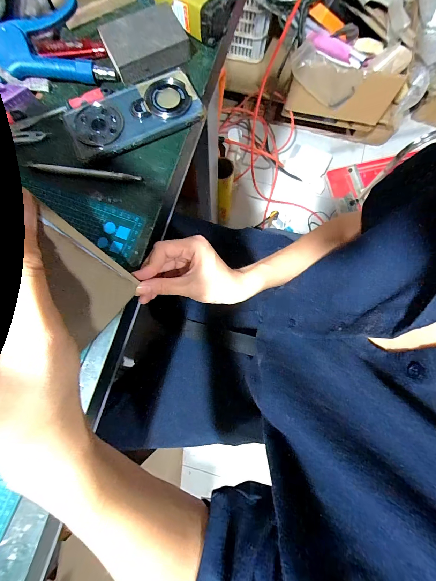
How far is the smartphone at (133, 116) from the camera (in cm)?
31.2
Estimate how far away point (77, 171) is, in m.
0.299
